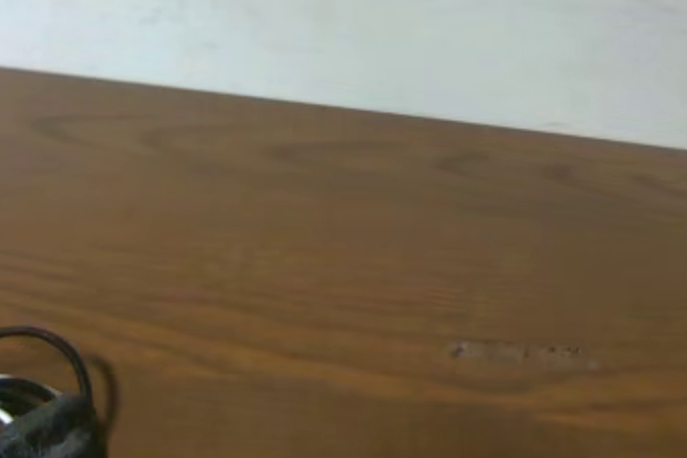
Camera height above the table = 24.5 cm.
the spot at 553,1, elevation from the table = 11.6 cm.
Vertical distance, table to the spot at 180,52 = 3.4 cm.
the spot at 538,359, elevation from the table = 0.0 cm.
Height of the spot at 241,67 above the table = 2.8 cm.
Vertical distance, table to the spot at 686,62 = 8.2 cm.
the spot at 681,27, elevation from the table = 11.0 cm.
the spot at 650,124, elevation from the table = 2.6 cm.
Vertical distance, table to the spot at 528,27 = 9.4 cm.
